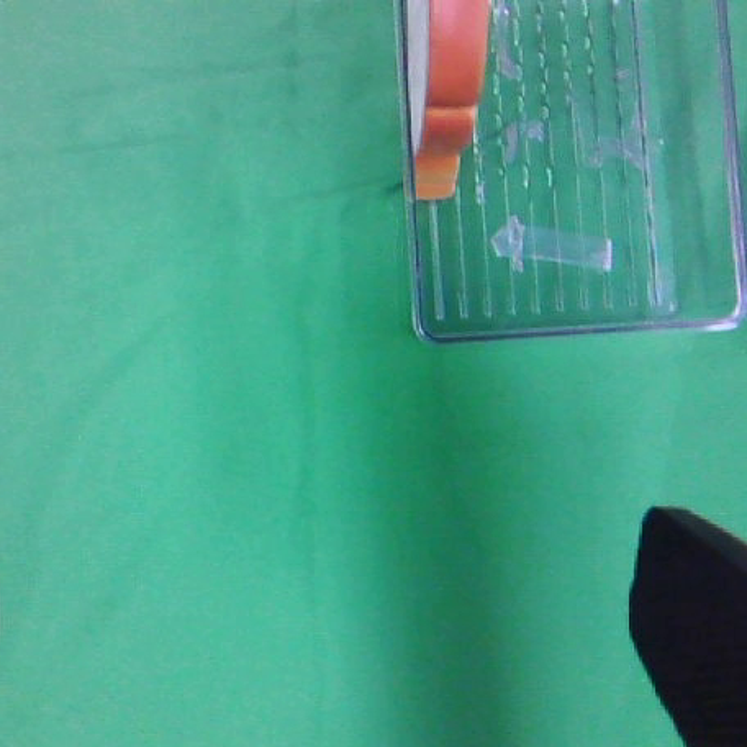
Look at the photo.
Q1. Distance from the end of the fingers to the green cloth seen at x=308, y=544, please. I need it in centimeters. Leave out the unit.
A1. 25.9

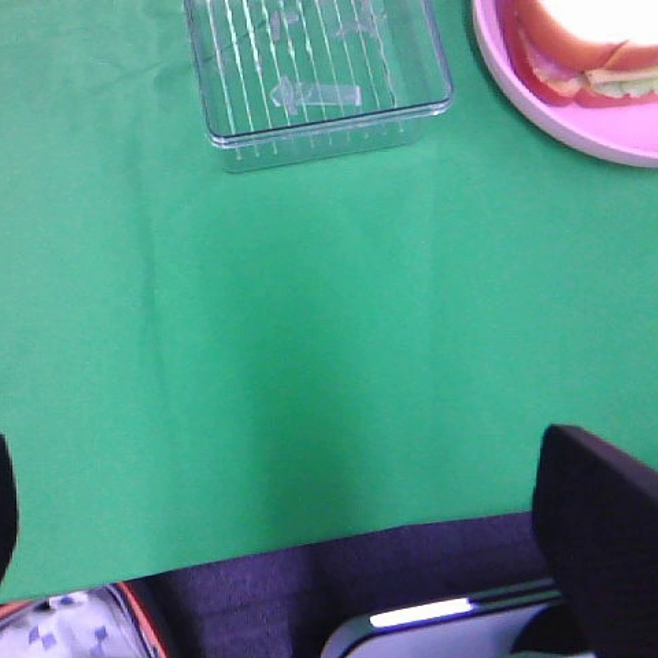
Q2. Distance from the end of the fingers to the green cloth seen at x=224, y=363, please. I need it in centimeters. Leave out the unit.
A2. 25.1

